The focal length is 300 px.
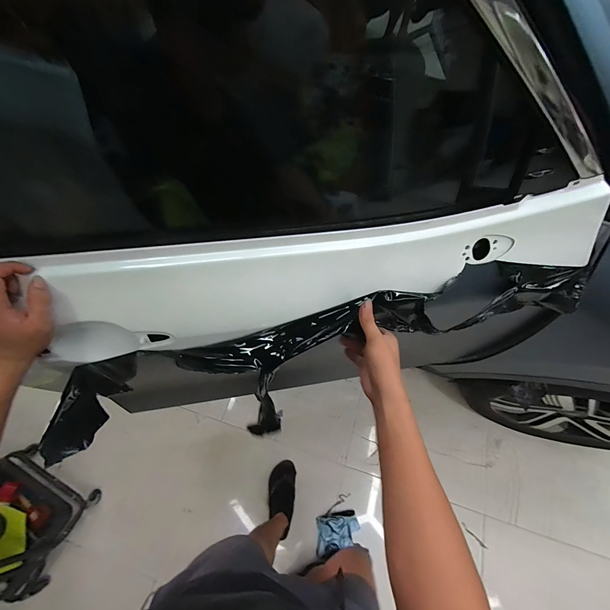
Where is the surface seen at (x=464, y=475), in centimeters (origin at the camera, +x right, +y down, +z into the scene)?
(71.7, 76.5, 134.5)

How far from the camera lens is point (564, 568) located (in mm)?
1359

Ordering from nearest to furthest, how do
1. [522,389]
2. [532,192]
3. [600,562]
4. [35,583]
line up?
[532,192] < [522,389] < [35,583] < [600,562]

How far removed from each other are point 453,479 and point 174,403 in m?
1.259

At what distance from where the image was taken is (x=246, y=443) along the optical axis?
1.419 m

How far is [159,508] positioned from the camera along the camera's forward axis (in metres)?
1.324

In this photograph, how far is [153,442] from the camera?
1405mm

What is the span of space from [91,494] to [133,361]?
48.34 inches

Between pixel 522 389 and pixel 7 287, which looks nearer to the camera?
pixel 7 287

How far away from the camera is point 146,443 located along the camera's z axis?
139.9 centimetres

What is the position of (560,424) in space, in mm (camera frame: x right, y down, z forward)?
(1044, 490, 1222)

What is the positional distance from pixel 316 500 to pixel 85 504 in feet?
3.174

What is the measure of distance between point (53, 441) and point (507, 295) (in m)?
0.779

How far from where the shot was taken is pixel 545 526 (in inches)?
51.96

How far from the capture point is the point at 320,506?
1.276m

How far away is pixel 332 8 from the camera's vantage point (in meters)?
1.486

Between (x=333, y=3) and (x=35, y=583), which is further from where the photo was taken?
(x=333, y=3)

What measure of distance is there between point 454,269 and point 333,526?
1223 mm

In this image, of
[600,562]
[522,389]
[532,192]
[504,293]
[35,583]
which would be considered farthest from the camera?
[600,562]

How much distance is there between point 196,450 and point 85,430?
41.33 inches

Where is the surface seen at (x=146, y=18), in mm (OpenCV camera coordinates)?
(-355, -644, 672)

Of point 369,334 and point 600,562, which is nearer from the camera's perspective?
point 369,334

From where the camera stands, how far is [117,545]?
48.94 inches
